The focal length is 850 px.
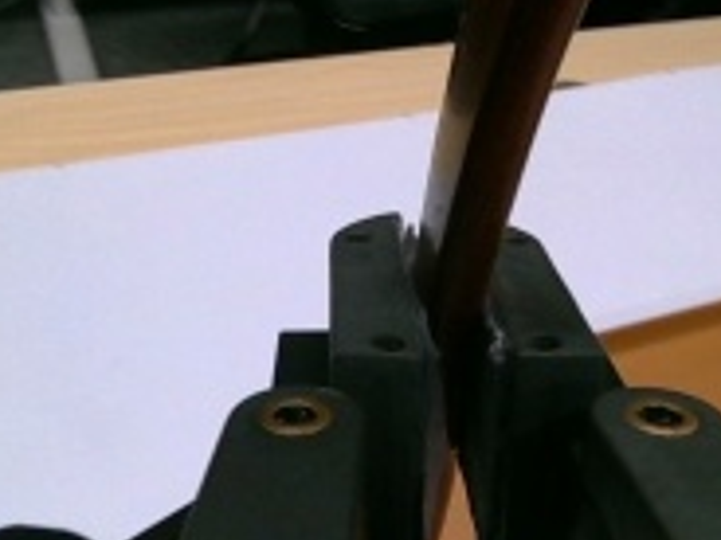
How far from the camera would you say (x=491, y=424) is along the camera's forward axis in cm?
8.3

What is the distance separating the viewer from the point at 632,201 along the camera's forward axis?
1.547 feet

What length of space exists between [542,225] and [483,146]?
37.9cm

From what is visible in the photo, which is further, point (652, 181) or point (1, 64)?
point (1, 64)

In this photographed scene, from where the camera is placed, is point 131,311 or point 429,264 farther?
point 131,311

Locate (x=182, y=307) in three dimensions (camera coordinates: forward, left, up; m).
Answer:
(0.370, 0.077, -0.016)

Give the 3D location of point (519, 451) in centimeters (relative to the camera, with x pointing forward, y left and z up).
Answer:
(8.1, -1.5, -1.7)

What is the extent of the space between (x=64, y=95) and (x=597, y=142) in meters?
0.32

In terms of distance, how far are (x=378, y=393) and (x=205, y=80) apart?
0.48 metres

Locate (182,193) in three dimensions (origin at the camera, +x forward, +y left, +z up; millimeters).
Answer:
(424, 88, 38)

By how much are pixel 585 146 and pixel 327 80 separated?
16.9cm

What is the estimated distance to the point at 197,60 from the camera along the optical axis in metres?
1.68

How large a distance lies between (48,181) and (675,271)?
31.7 cm

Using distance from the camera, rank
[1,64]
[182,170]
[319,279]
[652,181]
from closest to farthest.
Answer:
1. [319,279]
2. [182,170]
3. [652,181]
4. [1,64]

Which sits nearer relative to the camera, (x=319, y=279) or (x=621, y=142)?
(x=319, y=279)

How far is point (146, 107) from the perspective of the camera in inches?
19.79

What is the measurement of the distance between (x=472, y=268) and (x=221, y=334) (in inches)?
11.33

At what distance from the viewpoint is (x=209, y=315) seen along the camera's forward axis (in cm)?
36.9

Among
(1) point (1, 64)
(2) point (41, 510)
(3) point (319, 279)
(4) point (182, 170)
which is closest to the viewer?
(2) point (41, 510)

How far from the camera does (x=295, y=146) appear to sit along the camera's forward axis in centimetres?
46.5

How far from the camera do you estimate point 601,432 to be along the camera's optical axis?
7.2 cm

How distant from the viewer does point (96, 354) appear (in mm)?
345

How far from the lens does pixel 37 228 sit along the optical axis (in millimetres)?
392
